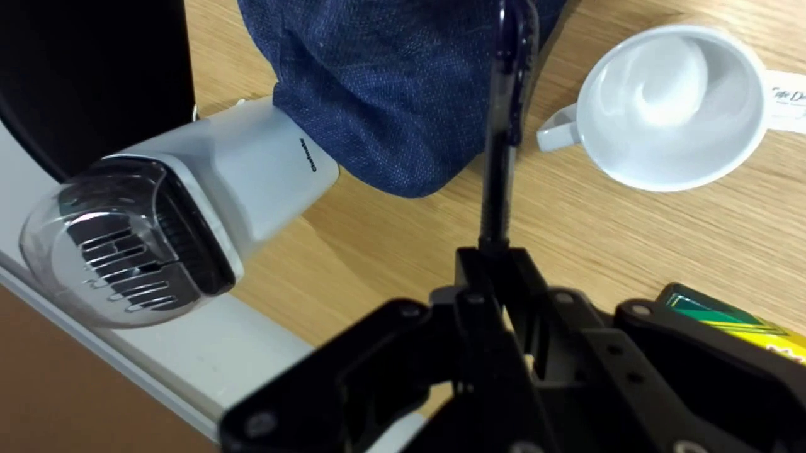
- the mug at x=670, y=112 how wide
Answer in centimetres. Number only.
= 9.4
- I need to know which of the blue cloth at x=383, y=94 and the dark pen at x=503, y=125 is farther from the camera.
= blue cloth
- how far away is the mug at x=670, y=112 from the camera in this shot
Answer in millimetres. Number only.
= 313
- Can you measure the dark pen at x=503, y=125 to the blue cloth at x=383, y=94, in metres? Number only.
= 0.256
